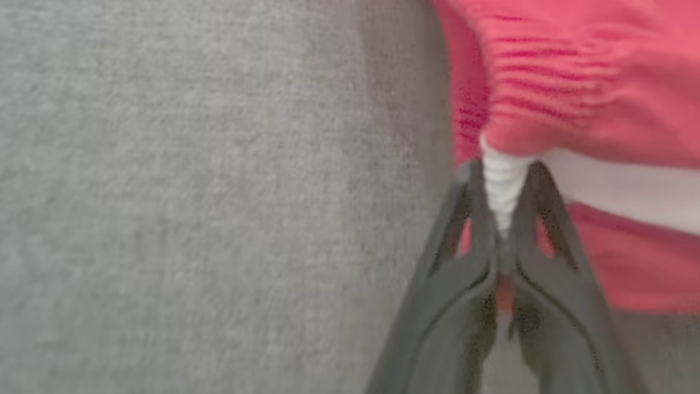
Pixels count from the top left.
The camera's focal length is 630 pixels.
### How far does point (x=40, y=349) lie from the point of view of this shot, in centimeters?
About 12.6 cm.

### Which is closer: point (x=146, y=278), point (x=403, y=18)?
Point (x=146, y=278).

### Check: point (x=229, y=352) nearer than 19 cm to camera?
Yes.

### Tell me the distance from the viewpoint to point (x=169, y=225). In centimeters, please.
About 13.8 cm.

